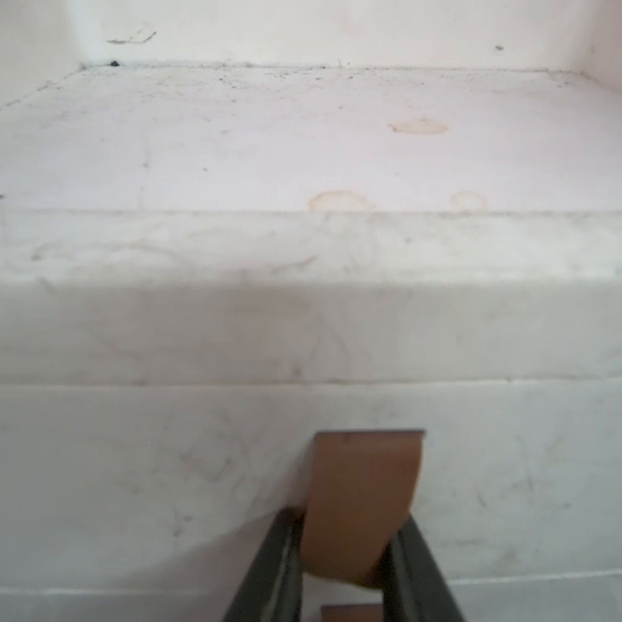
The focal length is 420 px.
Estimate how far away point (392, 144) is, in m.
0.113
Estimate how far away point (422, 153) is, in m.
0.109
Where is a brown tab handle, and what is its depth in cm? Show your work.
Location: (364, 483)
Edge pixels: (307, 496), (409, 510)
Size in pixels = √((409 − 307)² + (510 − 496)²) = 103 px
Real size ≈ 1.9 cm
Depth = focal length × real size / size in pixels = 420 × 1.9 / 103 = 7.7 cm
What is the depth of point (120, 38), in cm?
17.3
